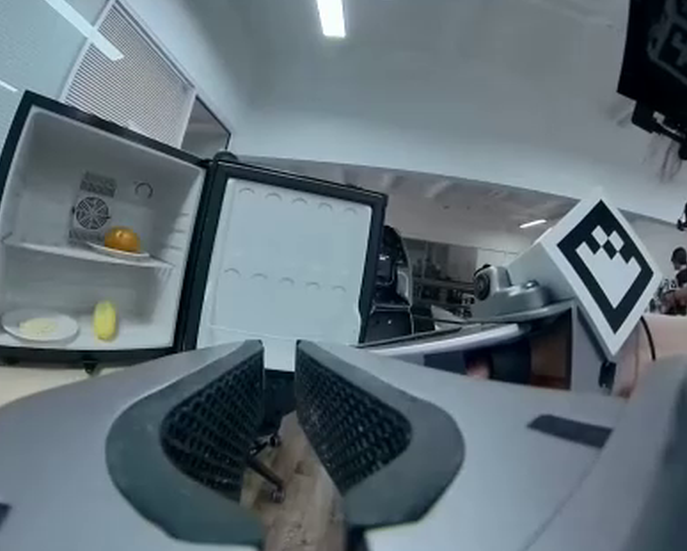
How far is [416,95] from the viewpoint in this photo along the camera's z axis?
2464mm

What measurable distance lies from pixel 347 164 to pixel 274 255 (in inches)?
92.55

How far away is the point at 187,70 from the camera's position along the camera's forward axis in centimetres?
152.2

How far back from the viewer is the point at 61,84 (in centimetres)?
64.0

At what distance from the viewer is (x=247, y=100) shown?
2.58 m

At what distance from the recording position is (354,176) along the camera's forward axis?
3.06 m

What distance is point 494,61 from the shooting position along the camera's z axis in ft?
6.62

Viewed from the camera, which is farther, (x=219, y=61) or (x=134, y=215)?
(x=219, y=61)

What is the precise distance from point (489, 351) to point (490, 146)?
307.7 centimetres

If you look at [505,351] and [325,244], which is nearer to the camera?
[505,351]

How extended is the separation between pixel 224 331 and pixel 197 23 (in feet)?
8.41

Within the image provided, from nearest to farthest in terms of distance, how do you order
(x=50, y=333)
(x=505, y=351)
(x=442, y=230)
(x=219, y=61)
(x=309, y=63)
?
(x=505, y=351) → (x=50, y=333) → (x=219, y=61) → (x=309, y=63) → (x=442, y=230)

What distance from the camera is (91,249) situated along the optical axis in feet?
1.38

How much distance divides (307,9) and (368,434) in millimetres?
2729

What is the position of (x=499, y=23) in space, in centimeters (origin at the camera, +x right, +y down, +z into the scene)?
(147.6, -194.1, 156.3)

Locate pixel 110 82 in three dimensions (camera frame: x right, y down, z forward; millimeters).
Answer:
(-1370, -1109, 931)

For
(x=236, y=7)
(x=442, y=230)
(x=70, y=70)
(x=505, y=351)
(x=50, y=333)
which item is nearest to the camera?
(x=505, y=351)

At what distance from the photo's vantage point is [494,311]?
17.1 cm

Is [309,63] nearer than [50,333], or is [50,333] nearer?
[50,333]

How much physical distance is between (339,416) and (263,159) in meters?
3.06

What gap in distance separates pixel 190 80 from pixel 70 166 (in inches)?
76.82

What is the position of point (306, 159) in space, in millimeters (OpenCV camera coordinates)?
(-365, -1224, 2639)

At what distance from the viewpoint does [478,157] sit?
251.9 centimetres
